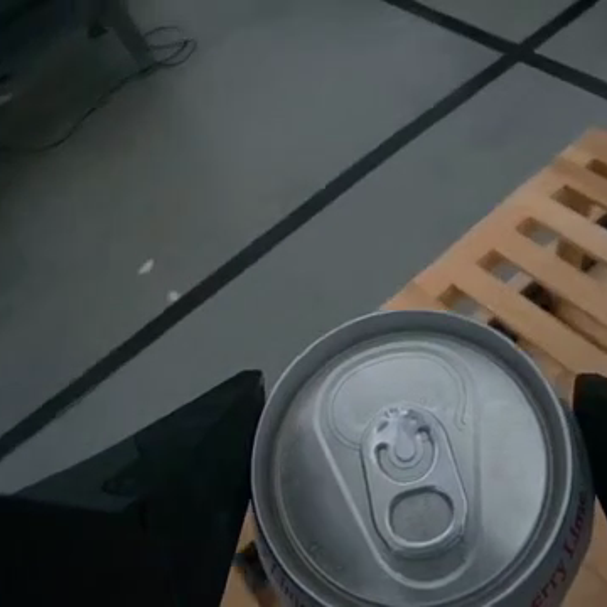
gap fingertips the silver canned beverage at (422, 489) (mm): 24
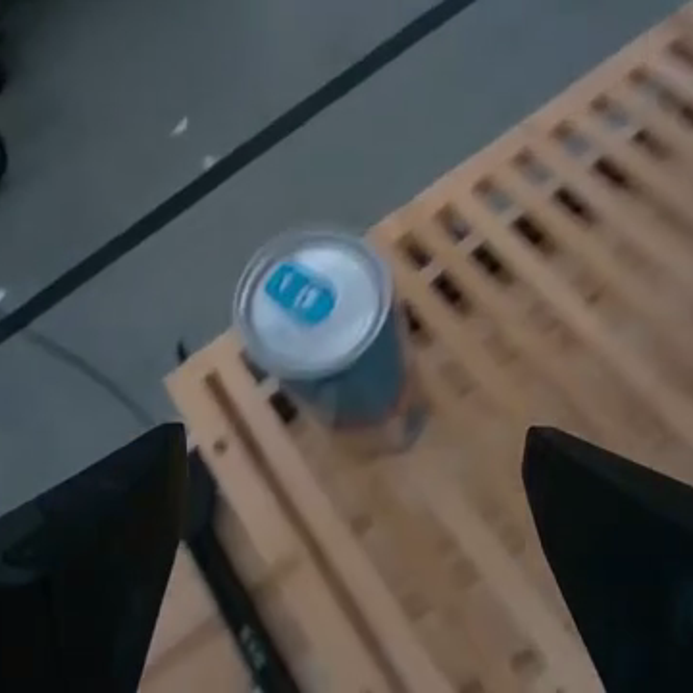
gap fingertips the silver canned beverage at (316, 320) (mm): 92
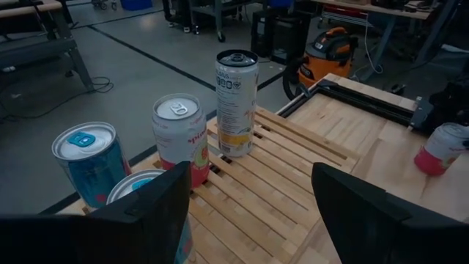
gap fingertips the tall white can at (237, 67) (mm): 203
